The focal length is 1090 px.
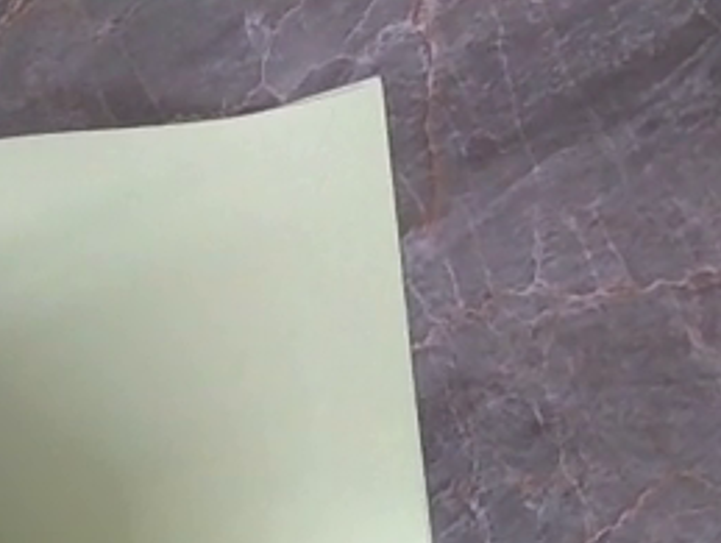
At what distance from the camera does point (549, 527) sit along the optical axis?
0.158m

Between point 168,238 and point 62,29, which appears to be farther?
point 62,29

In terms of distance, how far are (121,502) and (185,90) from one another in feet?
0.250

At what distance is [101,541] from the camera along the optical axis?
208 millimetres

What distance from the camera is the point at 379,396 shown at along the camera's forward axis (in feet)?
0.581

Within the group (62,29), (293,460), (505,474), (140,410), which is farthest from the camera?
(62,29)

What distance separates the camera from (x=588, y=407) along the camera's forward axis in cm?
15.7

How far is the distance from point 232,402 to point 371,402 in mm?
29

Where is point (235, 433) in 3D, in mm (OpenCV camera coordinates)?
(-21, 28, 193)

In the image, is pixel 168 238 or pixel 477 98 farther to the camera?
pixel 168 238

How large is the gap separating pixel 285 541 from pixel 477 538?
0.121 feet

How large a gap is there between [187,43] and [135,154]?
23mm

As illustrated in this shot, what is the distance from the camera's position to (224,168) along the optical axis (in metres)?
0.200

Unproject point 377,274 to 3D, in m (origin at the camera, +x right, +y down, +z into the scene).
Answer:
(0.003, 0.001, 0.180)

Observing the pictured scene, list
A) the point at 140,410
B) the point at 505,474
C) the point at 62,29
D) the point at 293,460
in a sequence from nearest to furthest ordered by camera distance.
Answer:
the point at 505,474 < the point at 293,460 < the point at 140,410 < the point at 62,29

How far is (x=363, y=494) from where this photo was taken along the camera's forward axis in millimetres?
177

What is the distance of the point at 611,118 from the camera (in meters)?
0.159

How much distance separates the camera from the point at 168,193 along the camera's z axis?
207 millimetres

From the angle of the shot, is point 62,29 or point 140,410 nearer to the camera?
point 140,410

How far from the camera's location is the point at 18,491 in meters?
0.221

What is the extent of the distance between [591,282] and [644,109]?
26mm

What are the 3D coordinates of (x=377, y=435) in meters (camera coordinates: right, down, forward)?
(0.003, 0.027, 0.177)
